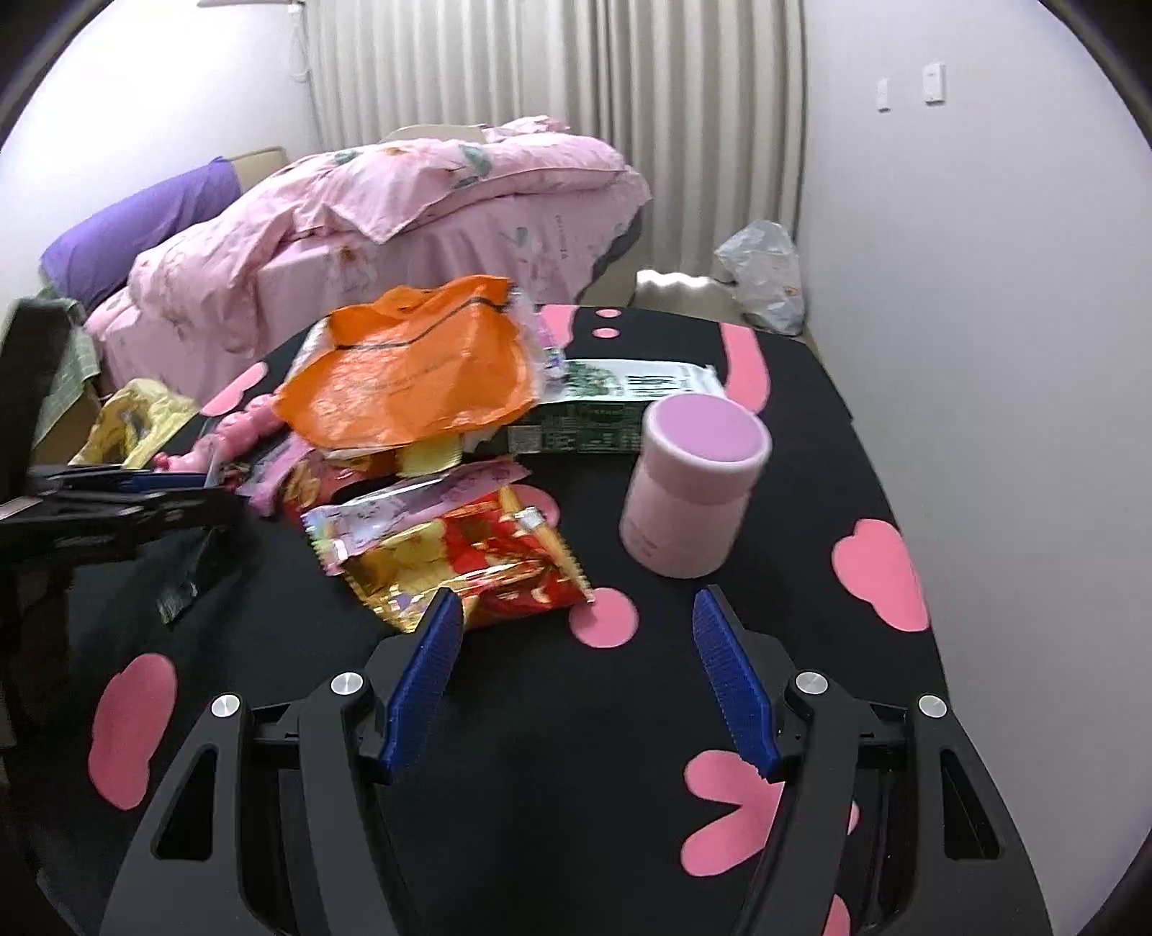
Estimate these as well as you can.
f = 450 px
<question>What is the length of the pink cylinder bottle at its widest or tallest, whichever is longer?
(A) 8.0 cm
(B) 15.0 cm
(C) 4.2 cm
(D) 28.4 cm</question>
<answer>A</answer>
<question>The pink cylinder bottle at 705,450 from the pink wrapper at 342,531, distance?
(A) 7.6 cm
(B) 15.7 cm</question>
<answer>B</answer>
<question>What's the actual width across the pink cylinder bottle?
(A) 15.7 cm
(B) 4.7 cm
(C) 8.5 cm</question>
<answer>B</answer>
